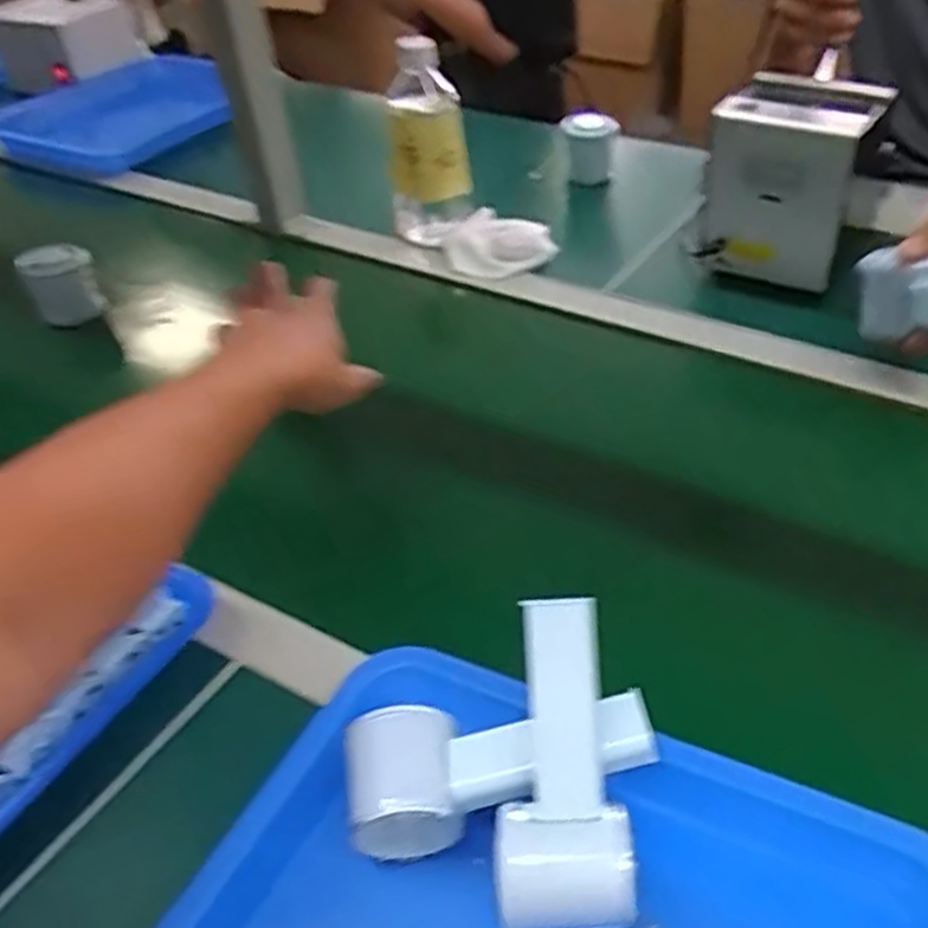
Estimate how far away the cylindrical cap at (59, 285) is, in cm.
85.8
